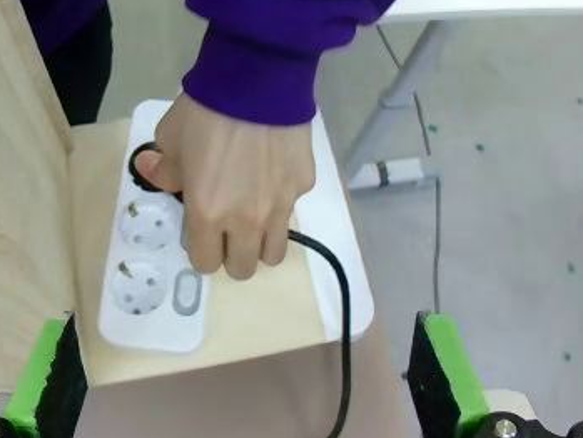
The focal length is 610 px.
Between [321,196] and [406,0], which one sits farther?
[406,0]

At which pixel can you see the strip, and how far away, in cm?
[152, 291], 38.1 cm

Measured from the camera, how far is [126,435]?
0.435m

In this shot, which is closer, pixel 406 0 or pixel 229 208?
pixel 229 208

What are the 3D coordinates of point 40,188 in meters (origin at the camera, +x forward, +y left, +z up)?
(0.321, 0.141, 0.016)

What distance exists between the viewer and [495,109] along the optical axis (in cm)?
160.3

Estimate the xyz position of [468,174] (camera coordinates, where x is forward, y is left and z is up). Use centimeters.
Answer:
(152.9, -46.1, 10.9)

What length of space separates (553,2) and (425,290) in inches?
34.81

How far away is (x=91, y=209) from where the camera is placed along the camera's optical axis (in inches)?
17.07

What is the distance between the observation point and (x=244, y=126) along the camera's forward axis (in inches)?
13.26

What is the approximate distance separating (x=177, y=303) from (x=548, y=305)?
131.4cm

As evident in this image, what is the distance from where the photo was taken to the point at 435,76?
1.607 metres

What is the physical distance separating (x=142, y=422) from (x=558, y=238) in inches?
53.54

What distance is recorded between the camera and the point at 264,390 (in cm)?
46.3

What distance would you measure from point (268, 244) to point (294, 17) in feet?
0.469

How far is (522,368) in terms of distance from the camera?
1403mm

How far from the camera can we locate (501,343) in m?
1.413

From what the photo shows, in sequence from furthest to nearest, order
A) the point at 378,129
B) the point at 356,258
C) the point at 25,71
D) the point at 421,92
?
the point at 421,92, the point at 378,129, the point at 356,258, the point at 25,71

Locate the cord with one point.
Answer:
(346,370)
